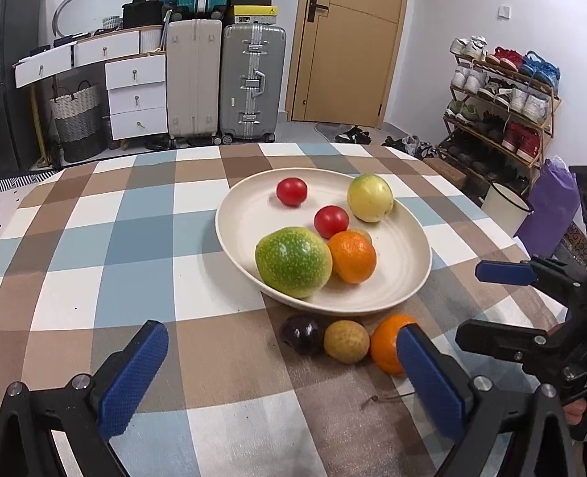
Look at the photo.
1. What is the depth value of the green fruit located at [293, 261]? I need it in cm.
Approximately 19.9 cm.
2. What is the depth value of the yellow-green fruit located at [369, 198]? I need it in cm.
Approximately 30.3 cm.
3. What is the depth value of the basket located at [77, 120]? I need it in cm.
Approximately 113.5 cm.
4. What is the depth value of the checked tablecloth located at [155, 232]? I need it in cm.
Approximately 27.4 cm.
